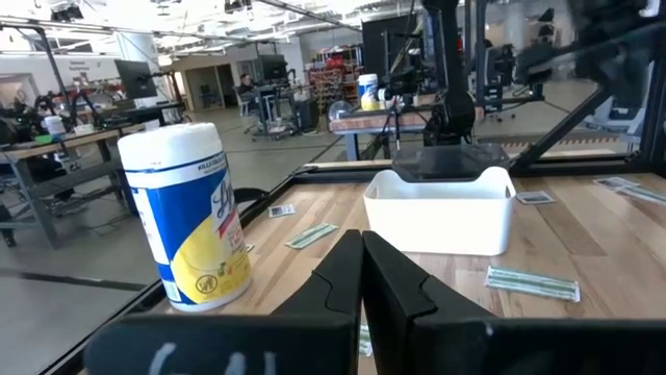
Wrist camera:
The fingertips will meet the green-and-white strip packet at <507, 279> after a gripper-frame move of 7.2 inches to the right, 6.6 inches down and 8.9 inches forward.
